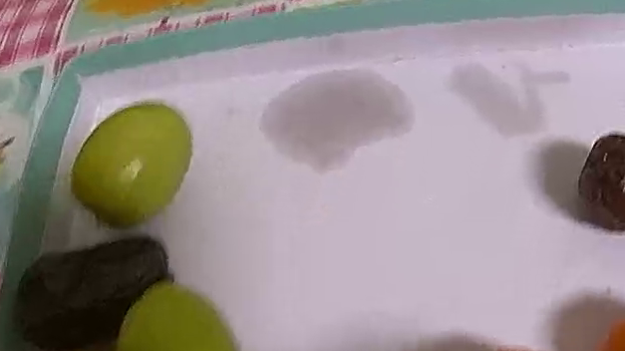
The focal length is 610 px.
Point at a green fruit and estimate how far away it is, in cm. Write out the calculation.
Pixel: (130, 168)
Opposite edges: (92, 212), (177, 112)
Span in the image = sqrt((177 - 92)^2 + (212 - 112)^2) = 131 px
Actual span ≈ 4.6 cm
Distance = focal length * actual span / span in the image = 610 * 4.6 / 131 = 21.4 cm
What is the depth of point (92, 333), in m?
0.185
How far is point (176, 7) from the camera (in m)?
0.284
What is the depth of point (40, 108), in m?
0.268
